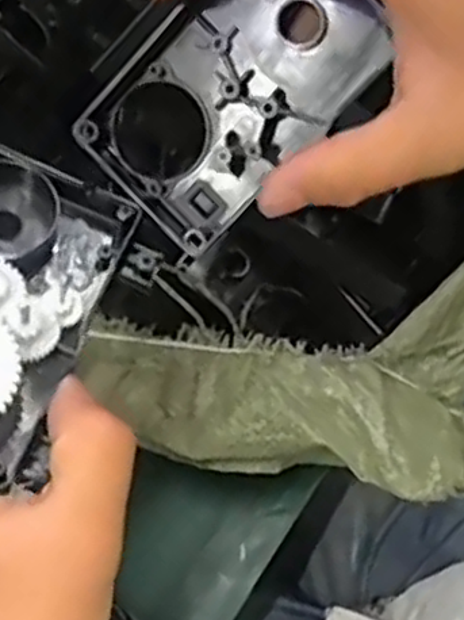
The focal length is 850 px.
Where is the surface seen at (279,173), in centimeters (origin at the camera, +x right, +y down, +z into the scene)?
(1.5, -4.3, 26.9)

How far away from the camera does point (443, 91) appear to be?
0.25 meters

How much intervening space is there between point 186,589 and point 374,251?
20.5 centimetres

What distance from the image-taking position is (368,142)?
25.9 cm

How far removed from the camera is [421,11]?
231 millimetres

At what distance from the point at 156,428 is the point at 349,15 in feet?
0.77

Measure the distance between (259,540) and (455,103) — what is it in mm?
291

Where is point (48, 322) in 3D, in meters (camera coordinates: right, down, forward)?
(-0.056, 0.004, 0.263)

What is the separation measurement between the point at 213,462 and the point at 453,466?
0.11 meters

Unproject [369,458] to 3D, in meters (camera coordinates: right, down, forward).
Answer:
(0.067, 0.072, 0.411)

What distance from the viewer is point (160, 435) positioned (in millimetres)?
427

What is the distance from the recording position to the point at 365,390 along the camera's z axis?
1.371ft

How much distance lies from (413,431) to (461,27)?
231 mm

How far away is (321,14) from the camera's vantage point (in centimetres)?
27.2

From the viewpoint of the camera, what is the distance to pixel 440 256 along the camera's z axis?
0.43 metres

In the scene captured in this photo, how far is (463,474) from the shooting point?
15.44 inches

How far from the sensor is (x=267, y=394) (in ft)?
1.35

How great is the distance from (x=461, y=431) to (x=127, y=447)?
0.25m
